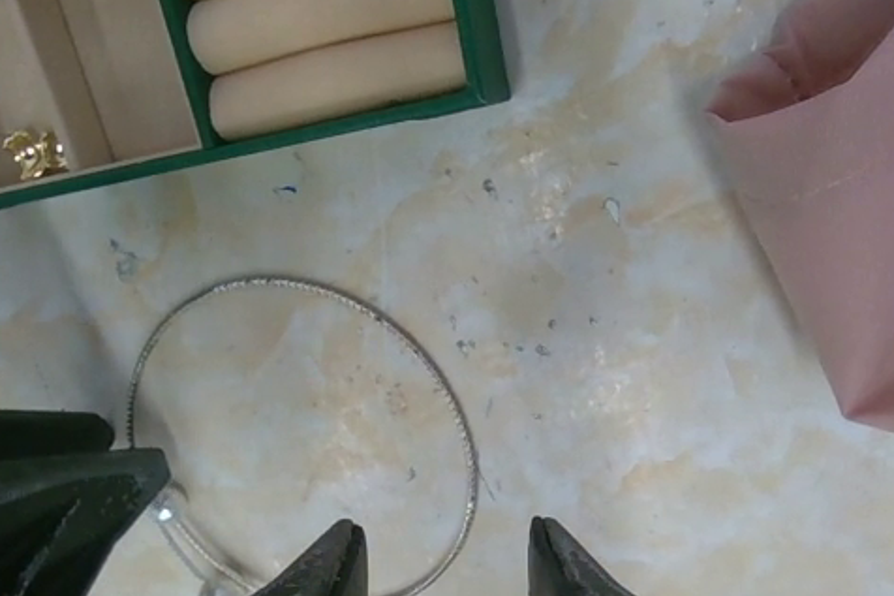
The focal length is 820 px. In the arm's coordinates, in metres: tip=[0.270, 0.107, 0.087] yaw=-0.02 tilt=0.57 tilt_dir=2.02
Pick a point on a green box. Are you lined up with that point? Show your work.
Green box: at (487, 91)
Going straight down, the gripper lands at: (531, 401)
Gap right in the image ≈ -0.008 m
Gap up in the image ≈ 0.076 m
Image right, in the arm's axes = (cos(yaw), sin(yaw)) = (cos(-0.02), sin(-0.02)) = (1.000, -0.020)
Image up, in the arm's axes = (-sin(yaw), cos(yaw)) = (0.020, 1.000)
Move = gap right × image right + gap up × image up = -0.008 × (1.000, -0.020) + 0.076 × (0.020, 1.000) = (-0.006, 0.076) m
Target = tip + move = (0.270, 0.107) + (-0.006, 0.076) = (0.264, 0.183) m
Distance to move = √((-0.006)² + 0.076²) = 0.076 m
Lined up (within 0.02 m)? 0.076 ≥ 0.02, so no
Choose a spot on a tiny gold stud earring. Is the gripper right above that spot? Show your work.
Tiny gold stud earring: at (32, 147)
Going straight down, the gripper lands at: (531, 401)
Gap right in the image ≈ -0.137 m
Gap up in the image ≈ 0.063 m
Image right, in the arm's axes = (cos(yaw), sin(yaw)) = (cos(-0.02), sin(-0.02)) = (1.000, -0.020)
Image up, in the arm's axes = (-sin(yaw), cos(yaw)) = (0.020, 1.000)
Move = gap right × image right + gap up × image up = -0.137 × (1.000, -0.020) + 0.063 × (0.020, 1.000) = (-0.136, 0.066) m
Target = tip + move = (0.270, 0.107) + (-0.136, 0.066) = (0.134, 0.173) m
Distance to move = √((-0.136)² + 0.066²) = 0.151 m
Lined up (within 0.02 m)? 0.151 ≥ 0.02, so no
